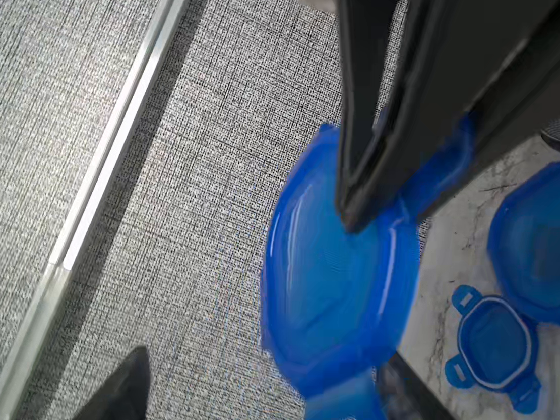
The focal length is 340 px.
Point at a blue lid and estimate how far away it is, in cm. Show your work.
Pixel: (496, 358)
Edge pixels: (458, 345), (536, 353)
Size in pixels = sqrt((536 - 458)**2 + (353 - 345)**2) = 78 px
Real size ~ 7.3 cm
Distance = focal length * real size / size in pixels = 340 * 7.3 / 78 = 31.8 cm
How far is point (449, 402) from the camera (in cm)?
36.0
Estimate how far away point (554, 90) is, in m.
0.063
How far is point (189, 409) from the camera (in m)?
0.465
